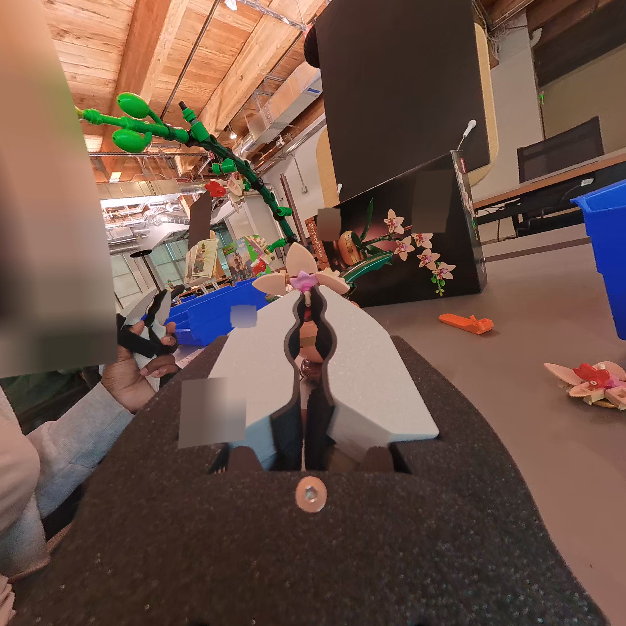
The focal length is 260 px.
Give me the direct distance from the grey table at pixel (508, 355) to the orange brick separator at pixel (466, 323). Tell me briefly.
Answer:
69 millimeters or so.
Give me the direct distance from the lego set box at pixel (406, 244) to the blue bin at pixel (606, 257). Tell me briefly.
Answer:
249 millimeters or so.
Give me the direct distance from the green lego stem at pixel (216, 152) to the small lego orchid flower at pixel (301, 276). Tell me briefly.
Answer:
115 millimeters or so.
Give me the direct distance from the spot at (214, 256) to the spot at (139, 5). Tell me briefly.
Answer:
3055 millimeters or so.
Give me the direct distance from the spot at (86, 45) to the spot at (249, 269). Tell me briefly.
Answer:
3517 millimeters or so.
